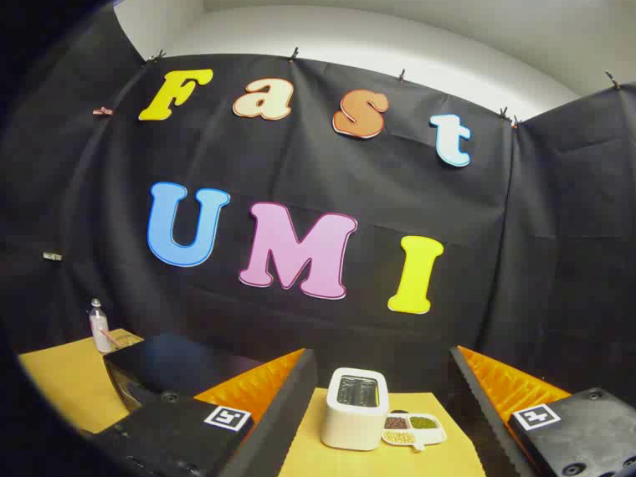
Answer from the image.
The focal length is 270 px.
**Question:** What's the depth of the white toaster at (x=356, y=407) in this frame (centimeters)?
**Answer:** 40.9 centimeters.

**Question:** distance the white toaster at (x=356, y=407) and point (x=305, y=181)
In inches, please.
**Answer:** 29.9 inches.

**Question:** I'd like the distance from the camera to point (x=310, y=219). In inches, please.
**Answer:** 35.1 inches.

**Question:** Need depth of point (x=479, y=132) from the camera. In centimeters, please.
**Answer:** 90.6 centimeters.

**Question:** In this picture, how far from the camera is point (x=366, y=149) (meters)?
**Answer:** 0.907 meters.

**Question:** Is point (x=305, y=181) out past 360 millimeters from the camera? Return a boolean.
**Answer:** True

